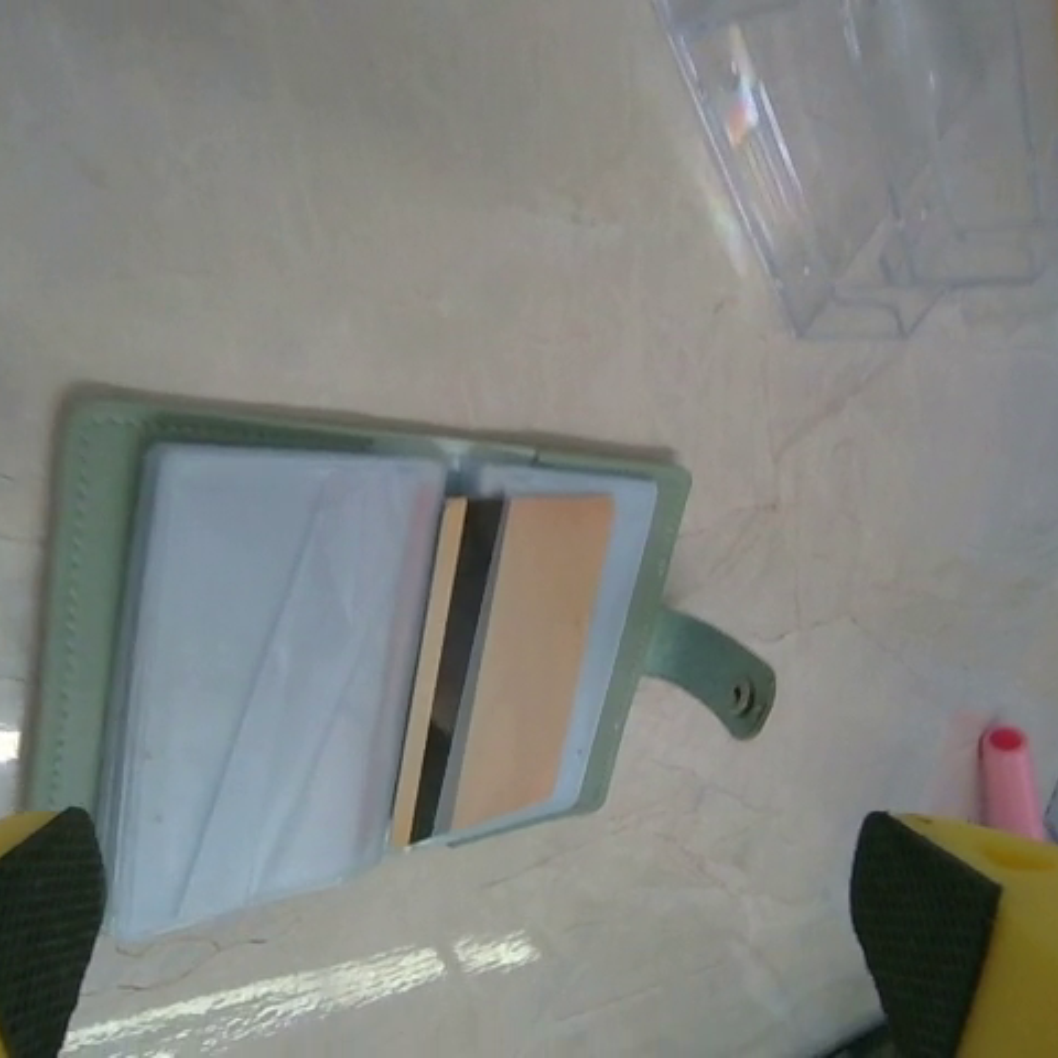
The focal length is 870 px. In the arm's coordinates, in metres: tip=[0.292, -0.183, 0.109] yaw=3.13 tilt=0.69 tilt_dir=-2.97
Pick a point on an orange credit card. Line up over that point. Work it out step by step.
Orange credit card: pixel (527, 662)
Going straight down, the gripper lands at: (178, 612)
Gap right in the picture: about 0.083 m
Gap up in the picture: about -0.037 m
Picture right, in the arm's axes = (cos(yaw), sin(yaw)) = (cos(3.13), sin(3.13)) = (-1.000, 0.012)
Picture up, in the arm's axes = (-sin(yaw), cos(yaw)) = (-0.012, -1.000)
Move = gap right * picture right + gap up * picture up = 0.083 * (-1.000, 0.012) + (-0.037) * (-0.012, -1.000) = (-0.083, 0.038) m
Goal = tip + move = (0.292, -0.183) + (-0.083, 0.038) = (0.209, -0.145) m
Distance to move = sqrt((-0.083)^2 + 0.038^2) = 0.091 m
Lined up to begin with (within 0.02 m)? 0.091 >= 0.02, so no
